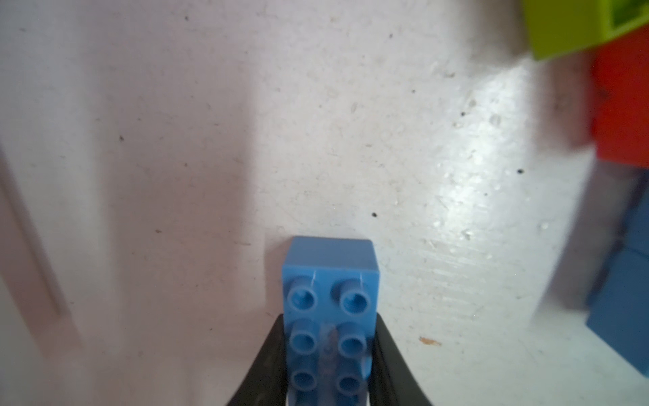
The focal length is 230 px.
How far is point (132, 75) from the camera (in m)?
0.079
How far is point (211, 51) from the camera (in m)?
0.074
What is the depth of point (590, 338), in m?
0.093
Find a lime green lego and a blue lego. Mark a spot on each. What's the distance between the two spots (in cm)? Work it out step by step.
Lime green lego: at (569, 26), depth ≈ 5.3 cm
Blue lego: at (330, 269), depth ≈ 7.2 cm
Difference in the image plane ≈ 8.0 cm
Depth difference = 7.2 − 5.3 = 1.9 cm
Total distance = √(difference in the image plane² + depth difference²) = √(8.0² + 1.9²) = 8.2 cm
